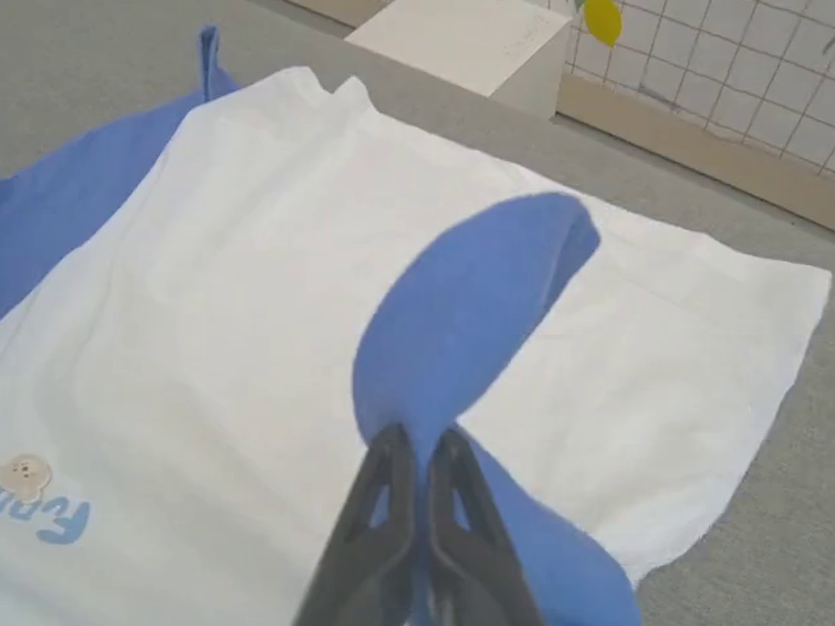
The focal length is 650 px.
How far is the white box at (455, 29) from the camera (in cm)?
89.2
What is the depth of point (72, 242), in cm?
35.3
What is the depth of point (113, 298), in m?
0.329
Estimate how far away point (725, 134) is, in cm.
83.5
